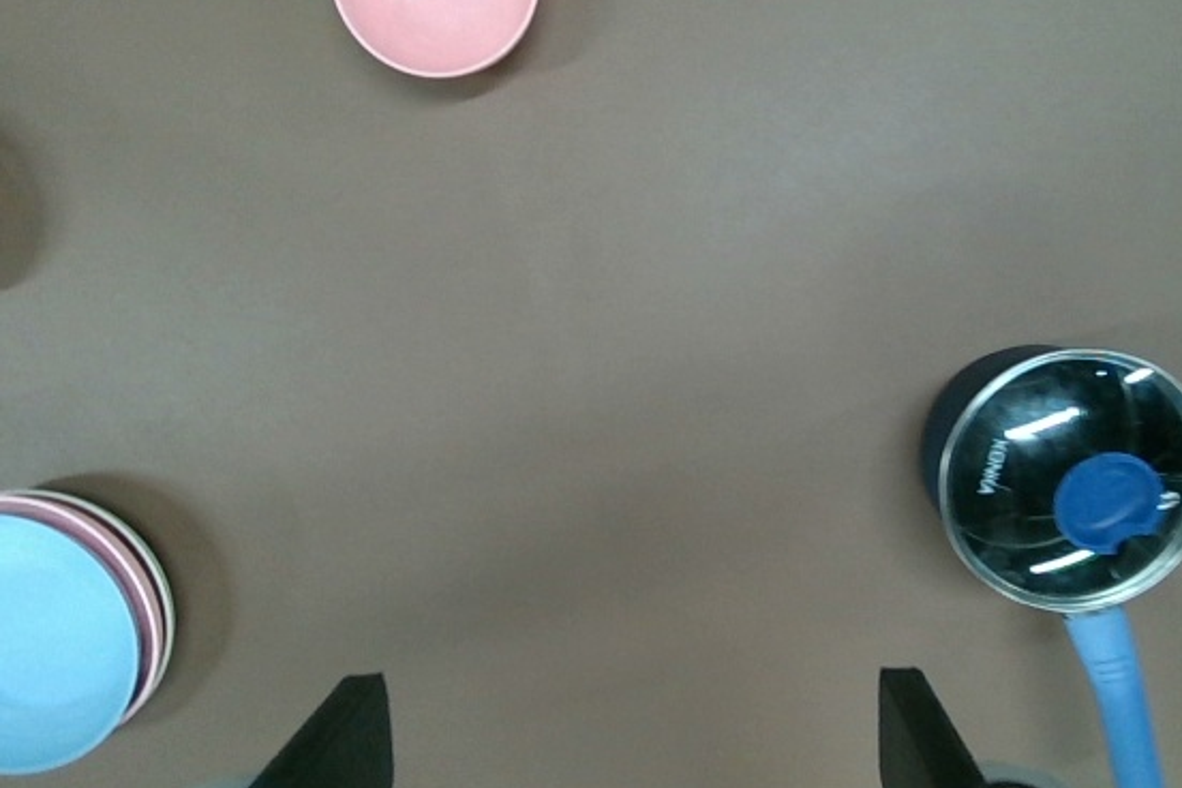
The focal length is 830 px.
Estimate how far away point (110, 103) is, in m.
0.60
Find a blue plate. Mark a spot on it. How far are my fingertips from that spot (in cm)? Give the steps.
Where the fingertips would meet: pixel (635, 686), depth: about 16.4 cm
Blue plate: pixel (69, 628), depth: about 60.7 cm
Ahead = object depth - fingertip depth = 60.7 - 16.4 = 44.3 cm
Right of the fingertips: about -44.8 cm
Down from the fingertips: about 12.1 cm
Total distance = sqrt(ahead^2 + right^2 + down^2) = sqrt(44.3^2 + (-44.8)^2 + 12.1^2) = 64.2 cm
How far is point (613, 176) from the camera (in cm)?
58.8
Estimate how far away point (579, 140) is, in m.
0.59
